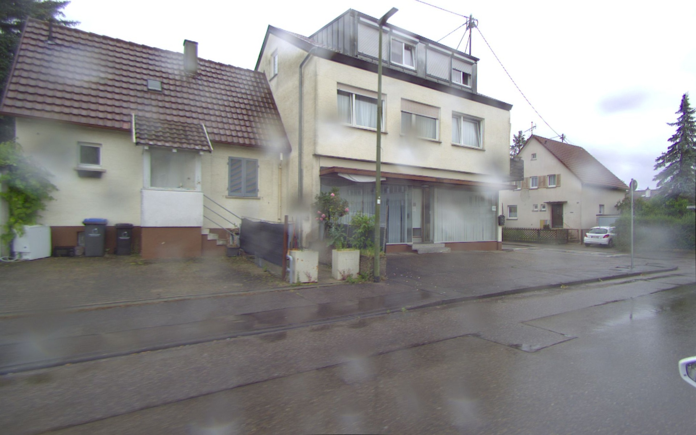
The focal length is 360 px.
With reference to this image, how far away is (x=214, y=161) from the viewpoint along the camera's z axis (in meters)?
12.4

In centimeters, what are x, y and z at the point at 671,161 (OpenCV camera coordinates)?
(2320, -408, 2583)

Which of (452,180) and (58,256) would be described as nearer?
(58,256)

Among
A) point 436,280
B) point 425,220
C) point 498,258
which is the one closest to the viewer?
point 436,280

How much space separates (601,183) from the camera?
3351 cm

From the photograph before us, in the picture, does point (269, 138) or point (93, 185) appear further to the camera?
point (269, 138)

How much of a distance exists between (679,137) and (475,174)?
2121 cm

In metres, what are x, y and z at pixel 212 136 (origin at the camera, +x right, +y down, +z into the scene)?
(-4.63, -2.69, 11.95)

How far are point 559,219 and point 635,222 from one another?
8022 millimetres

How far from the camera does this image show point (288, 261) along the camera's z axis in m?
8.06

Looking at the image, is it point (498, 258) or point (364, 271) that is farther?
point (498, 258)

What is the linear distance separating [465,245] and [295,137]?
889 cm

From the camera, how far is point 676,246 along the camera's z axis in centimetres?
2361

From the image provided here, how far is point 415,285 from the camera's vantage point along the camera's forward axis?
26.7 ft

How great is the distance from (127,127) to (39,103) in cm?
212

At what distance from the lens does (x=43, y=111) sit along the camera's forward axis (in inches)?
383

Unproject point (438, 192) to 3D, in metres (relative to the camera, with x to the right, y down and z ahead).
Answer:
(3.85, -1.15, 15.66)

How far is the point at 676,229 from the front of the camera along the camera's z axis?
23.6 m

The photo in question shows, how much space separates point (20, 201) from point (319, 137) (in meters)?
8.33

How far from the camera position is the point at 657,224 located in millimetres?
23931

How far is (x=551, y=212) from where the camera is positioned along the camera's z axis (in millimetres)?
33304

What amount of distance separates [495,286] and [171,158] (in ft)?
34.5

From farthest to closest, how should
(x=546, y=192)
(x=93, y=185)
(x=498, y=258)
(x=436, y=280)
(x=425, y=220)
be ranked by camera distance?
(x=546, y=192) > (x=425, y=220) > (x=498, y=258) > (x=93, y=185) > (x=436, y=280)
